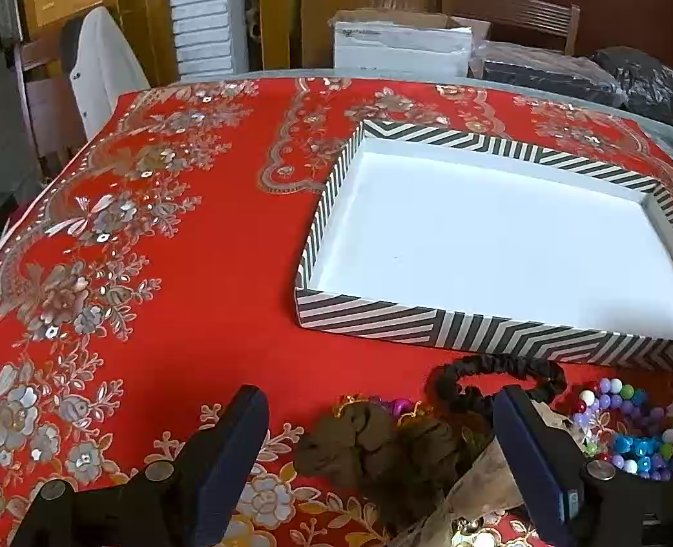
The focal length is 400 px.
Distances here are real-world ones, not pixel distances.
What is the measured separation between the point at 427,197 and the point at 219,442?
288 mm

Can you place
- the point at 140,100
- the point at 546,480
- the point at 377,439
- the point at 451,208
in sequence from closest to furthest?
the point at 546,480 → the point at 377,439 → the point at 451,208 → the point at 140,100

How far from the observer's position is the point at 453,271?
0.888 ft

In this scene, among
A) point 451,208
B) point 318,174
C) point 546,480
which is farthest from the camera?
point 318,174

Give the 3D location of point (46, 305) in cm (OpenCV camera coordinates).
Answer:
(-23.8, 2.3, 26.0)

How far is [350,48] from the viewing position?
2.121 ft

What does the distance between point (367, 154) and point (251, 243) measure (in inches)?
5.99

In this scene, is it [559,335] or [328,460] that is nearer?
[328,460]

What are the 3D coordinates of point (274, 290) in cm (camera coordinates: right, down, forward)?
(-4.2, 1.1, 26.6)

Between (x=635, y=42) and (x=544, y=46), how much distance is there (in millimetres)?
369

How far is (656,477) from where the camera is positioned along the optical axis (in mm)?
138

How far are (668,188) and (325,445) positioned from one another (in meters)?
0.52

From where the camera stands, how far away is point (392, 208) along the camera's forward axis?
1.052 feet

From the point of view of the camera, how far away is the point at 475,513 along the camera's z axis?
13.0 cm

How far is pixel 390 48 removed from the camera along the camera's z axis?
2.087 feet

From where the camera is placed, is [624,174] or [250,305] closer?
[250,305]

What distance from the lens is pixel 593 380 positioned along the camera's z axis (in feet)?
0.67

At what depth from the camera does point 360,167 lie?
1.200 ft

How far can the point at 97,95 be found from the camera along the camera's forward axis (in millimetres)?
868

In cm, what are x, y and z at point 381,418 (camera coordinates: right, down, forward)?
(1.8, 6.0, 15.5)

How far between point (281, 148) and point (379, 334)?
0.855 ft

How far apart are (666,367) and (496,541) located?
0.17 m
